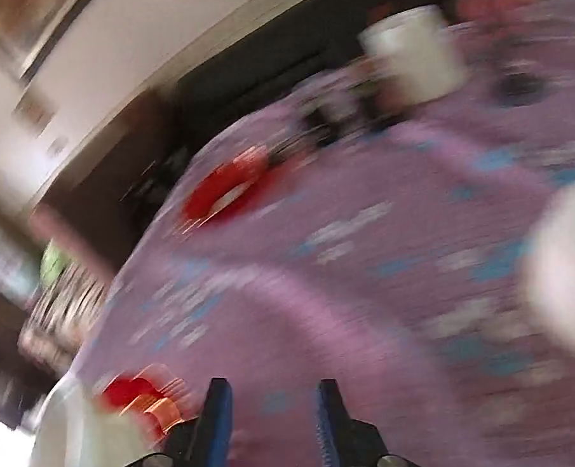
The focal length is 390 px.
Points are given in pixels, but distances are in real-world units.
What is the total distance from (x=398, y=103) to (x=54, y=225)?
4.572 ft

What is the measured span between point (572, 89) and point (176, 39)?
1.911 metres

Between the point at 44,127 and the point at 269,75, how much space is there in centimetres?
177.2

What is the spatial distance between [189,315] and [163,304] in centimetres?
7.2

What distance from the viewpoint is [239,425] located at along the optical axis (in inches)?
10.80

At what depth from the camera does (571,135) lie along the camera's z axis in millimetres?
283

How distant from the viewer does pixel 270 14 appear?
1638mm

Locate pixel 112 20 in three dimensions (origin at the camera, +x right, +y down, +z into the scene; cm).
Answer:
(-91.2, -118.9, 173.6)

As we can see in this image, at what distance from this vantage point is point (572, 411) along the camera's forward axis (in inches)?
5.92

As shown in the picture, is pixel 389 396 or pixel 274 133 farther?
pixel 274 133

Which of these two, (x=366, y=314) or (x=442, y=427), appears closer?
(x=442, y=427)

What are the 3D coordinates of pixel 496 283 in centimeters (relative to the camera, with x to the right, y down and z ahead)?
(14.4, 3.0, 24.0)

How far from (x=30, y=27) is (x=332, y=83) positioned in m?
2.289

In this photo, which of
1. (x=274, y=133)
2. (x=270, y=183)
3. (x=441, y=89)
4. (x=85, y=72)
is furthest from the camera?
(x=85, y=72)

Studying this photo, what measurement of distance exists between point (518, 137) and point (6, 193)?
375.8cm

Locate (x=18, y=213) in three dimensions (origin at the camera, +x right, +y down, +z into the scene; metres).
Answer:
(-2.453, -0.267, 2.973)

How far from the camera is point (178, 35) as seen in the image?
1780 millimetres

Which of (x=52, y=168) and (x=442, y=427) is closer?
(x=442, y=427)

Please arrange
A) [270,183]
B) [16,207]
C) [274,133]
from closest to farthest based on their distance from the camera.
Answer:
[270,183]
[274,133]
[16,207]

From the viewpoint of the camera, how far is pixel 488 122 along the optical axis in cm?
36.3

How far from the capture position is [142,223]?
1.615 m

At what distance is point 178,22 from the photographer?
1.726m

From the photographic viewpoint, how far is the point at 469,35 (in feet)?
1.756
